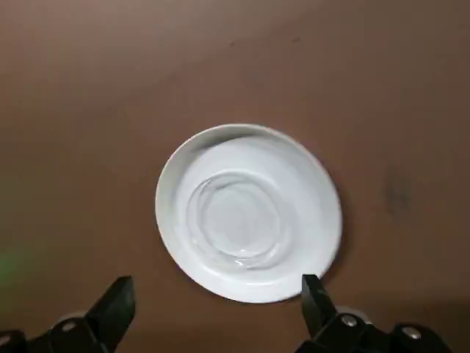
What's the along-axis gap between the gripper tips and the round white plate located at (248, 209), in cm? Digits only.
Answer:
12.9
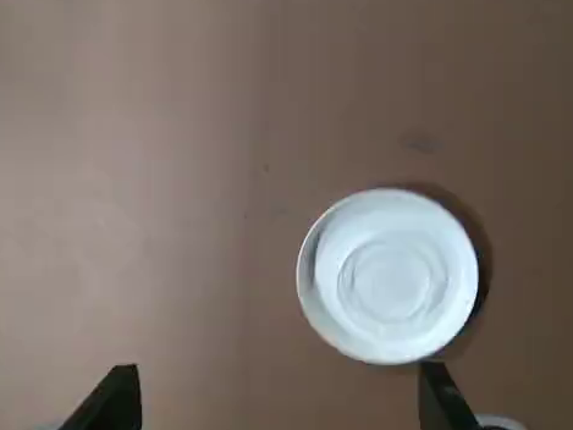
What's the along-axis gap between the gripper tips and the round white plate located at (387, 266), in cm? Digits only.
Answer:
34.1
